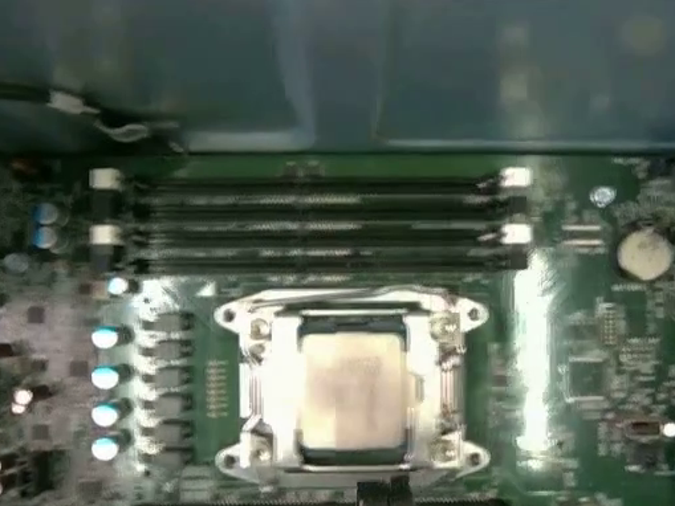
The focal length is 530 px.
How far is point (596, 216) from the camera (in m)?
0.206
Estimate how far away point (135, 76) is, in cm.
14.5
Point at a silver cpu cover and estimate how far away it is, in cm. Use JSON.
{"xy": [264, 378], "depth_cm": 19.7}
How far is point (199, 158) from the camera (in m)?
0.203
